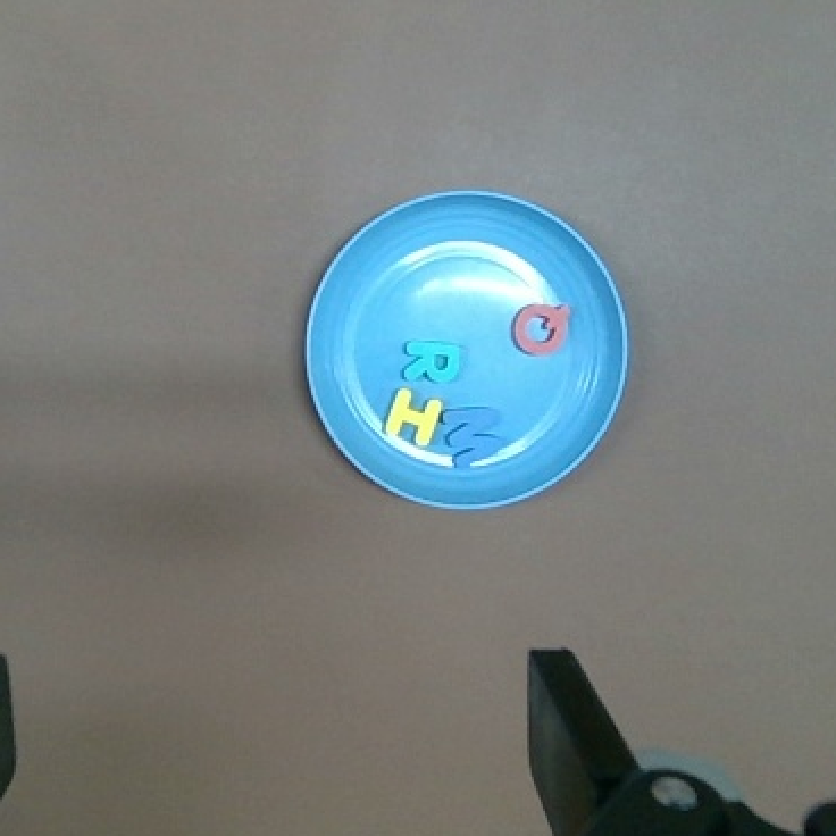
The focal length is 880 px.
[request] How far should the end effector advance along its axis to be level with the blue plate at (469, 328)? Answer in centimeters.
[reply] ~40.0 cm
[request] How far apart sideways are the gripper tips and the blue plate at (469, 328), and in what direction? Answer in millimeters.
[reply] Right: 103 mm
